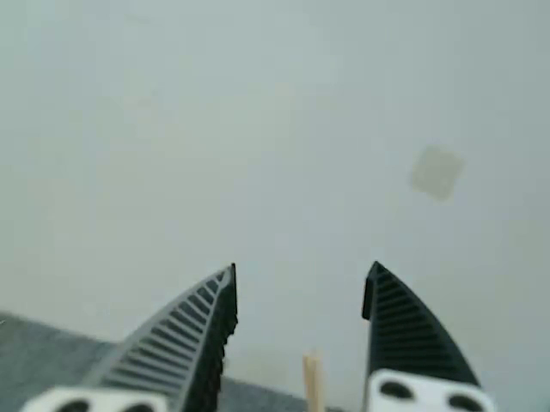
What's the distance from my viewpoint to the spot at pixel [81, 82]? No need to be exact. 424 mm
How far is the spot at pixel [66, 122] to the spot at pixel [508, 266]? No need to be exact. 554 mm
Estimate the distance between the camera and the spot at pixel [508, 266]. No need to be exact. 489 mm
Estimate the true distance between the spot at pixel [81, 82] and the spot at pixel [347, 174]. No need to be exact. 316 mm
Please report the distance between the lens and the spot at pixel [347, 174]. No need to be exact. 465 mm
What is the distance between the camera and the spot at pixel [66, 122]? No need to be exact. 433 mm
is the camera less than 260 mm away from the spot at pixel [234, 221] no
Distance from camera to the spot at pixel [489, 130]: does it exceed 200 mm? yes
